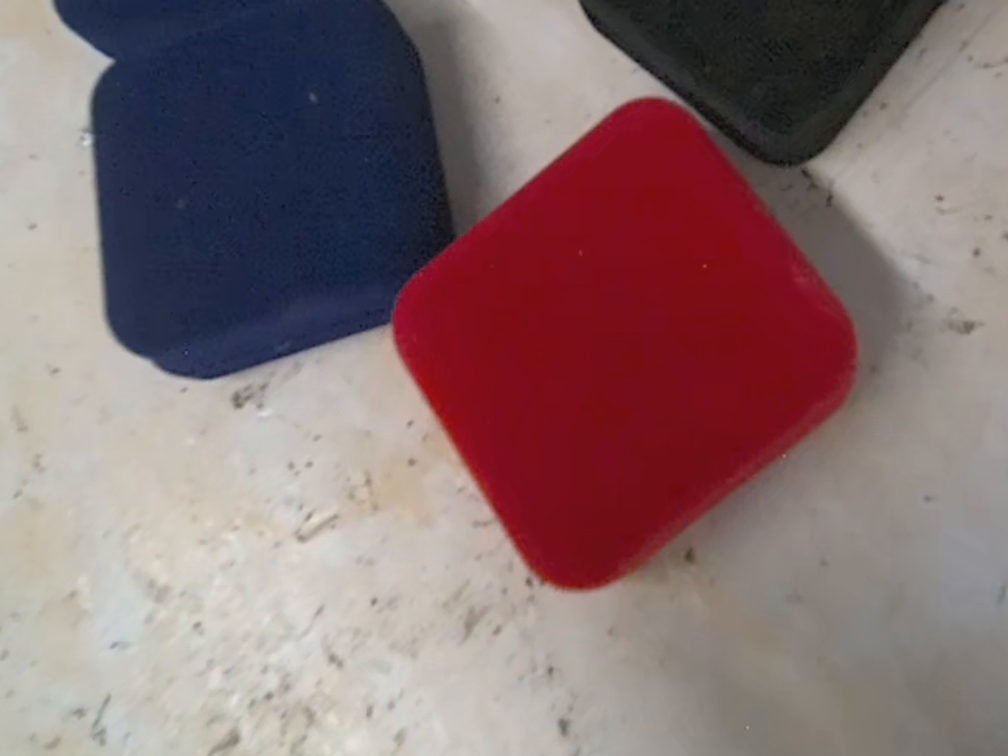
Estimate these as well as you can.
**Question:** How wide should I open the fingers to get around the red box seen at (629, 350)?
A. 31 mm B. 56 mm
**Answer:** B

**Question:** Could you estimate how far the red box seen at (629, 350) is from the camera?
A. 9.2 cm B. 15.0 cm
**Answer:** B

